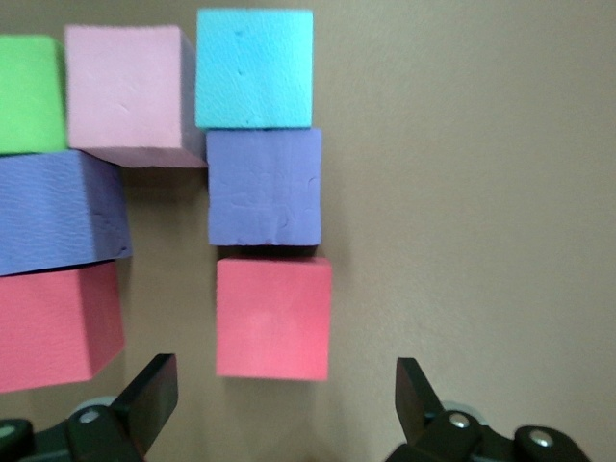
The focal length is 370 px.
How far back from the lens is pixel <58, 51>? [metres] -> Roughly 0.191m.
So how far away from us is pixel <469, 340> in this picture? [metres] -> Roughly 0.250m.
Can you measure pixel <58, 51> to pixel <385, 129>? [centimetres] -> Roughly 19.0cm.
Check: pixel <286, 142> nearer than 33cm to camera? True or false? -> True.
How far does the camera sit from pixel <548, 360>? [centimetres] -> Roughly 25.0cm.
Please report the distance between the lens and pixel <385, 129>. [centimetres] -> Roughly 24.7cm.
